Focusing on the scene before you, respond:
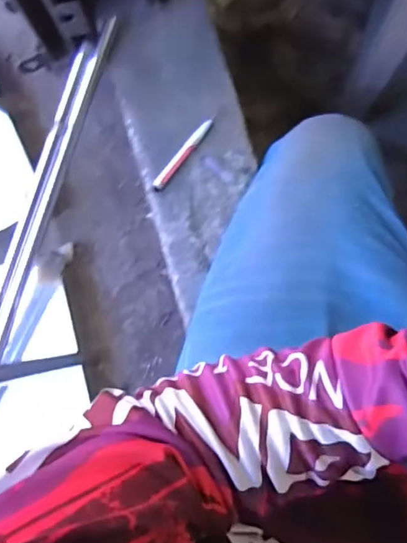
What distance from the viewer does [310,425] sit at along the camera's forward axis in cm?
26.1

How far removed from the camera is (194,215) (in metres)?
0.594

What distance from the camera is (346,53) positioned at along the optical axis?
97.1 centimetres

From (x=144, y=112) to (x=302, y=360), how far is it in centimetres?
43.8

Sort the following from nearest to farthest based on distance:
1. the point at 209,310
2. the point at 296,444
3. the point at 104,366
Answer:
the point at 296,444
the point at 209,310
the point at 104,366

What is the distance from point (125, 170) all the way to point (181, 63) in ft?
0.574

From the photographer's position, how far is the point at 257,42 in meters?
0.971

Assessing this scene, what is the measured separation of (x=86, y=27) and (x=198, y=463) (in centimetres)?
57.3

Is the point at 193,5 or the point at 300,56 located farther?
the point at 300,56

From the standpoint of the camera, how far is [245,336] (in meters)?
0.446

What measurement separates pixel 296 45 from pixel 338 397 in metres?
0.901

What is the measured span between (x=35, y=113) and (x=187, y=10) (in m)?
0.280

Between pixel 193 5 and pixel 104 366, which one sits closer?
pixel 193 5

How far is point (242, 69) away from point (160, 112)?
17.77 inches

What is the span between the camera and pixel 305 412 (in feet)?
0.857

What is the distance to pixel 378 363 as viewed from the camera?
9.90 inches

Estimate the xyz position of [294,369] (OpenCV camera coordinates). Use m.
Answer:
(0.051, 0.054, 0.278)

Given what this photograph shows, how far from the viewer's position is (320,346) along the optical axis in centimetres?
28.3

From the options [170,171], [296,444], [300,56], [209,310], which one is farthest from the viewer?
[300,56]

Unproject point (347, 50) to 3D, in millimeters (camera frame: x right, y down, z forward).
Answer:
(293, -450, 969)

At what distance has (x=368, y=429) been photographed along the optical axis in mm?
250

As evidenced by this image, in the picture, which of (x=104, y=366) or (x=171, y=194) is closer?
(x=171, y=194)

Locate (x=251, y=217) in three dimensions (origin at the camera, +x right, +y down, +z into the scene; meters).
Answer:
(0.049, -0.055, 0.498)
